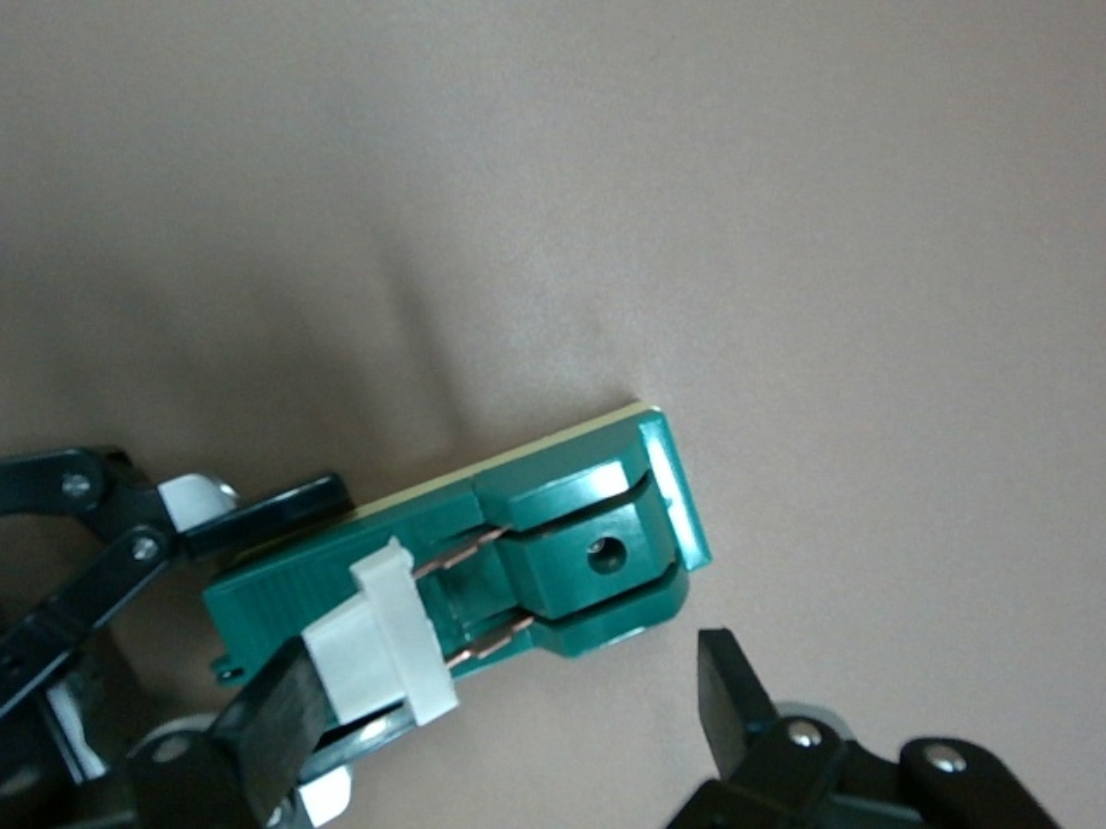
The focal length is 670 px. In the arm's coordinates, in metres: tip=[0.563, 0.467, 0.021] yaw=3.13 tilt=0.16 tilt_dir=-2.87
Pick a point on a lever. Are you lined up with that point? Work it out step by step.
Lever: pixel (389, 631)
Spot straight below the gripper: (513, 660)
Error right in the picture ≈ -0.027 m
Error up in the picture ≈ 0.017 m
Picture right, in the arm's axes = (cos(yaw), sin(yaw)) = (cos(3.13), sin(3.13)) = (-1.000, 0.012)
Picture up, in the arm's axes = (-sin(yaw), cos(yaw)) = (-0.012, -1.000)
Move = error right * picture right + error up * picture up = -0.027 * (-1.000, 0.012) + 0.017 * (-0.012, -1.000) = (0.027, -0.017) m
New position = tip + move = (0.563, 0.467) + (0.027, -0.017) = (0.590, 0.450) m
Length of the move = sqrt(0.027^2 + (-0.017)^2) = 0.032 m
Lined up (within 0.02 m)? 0.032 >= 0.02, so no
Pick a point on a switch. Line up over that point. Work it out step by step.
Switch: pixel (521, 572)
Spot straight below the gripper: (513, 660)
Error right in the picture ≈ 0.002 m
Error up in the picture ≈ 0.025 m
Picture right, in the arm's axes = (cos(yaw), sin(yaw)) = (cos(3.13), sin(3.13)) = (-1.000, 0.012)
Picture up, in the arm's axes = (-sin(yaw), cos(yaw)) = (-0.012, -1.000)
Move = error right * picture right + error up * picture up = 0.002 * (-1.000, 0.012) + 0.025 * (-0.012, -1.000) = (-0.002, -0.025) m
New position = tip + move = (0.563, 0.467) + (-0.002, -0.025) = (0.561, 0.442) m
Length of the move = sqrt((-0.002)^2 + (-0.025)^2) = 0.025 m
Already lined up (within 0.02 m)? 0.025 >= 0.02, so no
